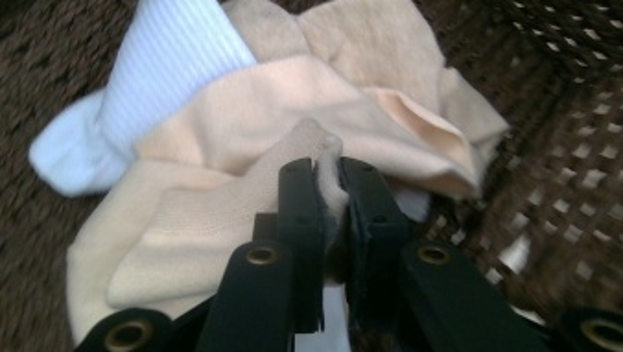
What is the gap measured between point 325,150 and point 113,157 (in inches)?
3.94

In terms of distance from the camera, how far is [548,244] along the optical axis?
15.2 centimetres

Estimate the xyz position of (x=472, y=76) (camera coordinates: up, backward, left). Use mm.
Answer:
(56, -228, -90)

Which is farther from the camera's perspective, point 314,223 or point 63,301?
point 63,301

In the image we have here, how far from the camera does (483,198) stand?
0.708ft

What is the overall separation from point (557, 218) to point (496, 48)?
0.12m

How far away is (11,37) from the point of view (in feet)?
0.57

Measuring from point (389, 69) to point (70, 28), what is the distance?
0.15 m

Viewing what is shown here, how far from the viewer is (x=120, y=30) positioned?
18.8cm

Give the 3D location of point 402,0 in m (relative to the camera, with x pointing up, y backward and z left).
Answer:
(0.083, -0.189, -0.043)

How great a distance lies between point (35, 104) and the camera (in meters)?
0.17

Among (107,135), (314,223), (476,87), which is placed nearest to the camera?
(314,223)

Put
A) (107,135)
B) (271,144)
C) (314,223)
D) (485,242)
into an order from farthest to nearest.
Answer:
1. (485,242)
2. (107,135)
3. (271,144)
4. (314,223)

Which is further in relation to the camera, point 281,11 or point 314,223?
point 281,11

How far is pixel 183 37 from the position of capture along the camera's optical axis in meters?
0.15

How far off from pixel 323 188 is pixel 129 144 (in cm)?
9.9

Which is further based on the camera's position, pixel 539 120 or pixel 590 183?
pixel 539 120

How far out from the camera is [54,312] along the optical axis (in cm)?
16.8

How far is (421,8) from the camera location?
0.23 m

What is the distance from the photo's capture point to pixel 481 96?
20.5cm

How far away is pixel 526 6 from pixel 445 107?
8.1 centimetres

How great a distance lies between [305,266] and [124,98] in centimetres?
11.6

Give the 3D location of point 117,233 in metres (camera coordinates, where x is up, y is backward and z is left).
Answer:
(-0.019, -0.127, 0.064)
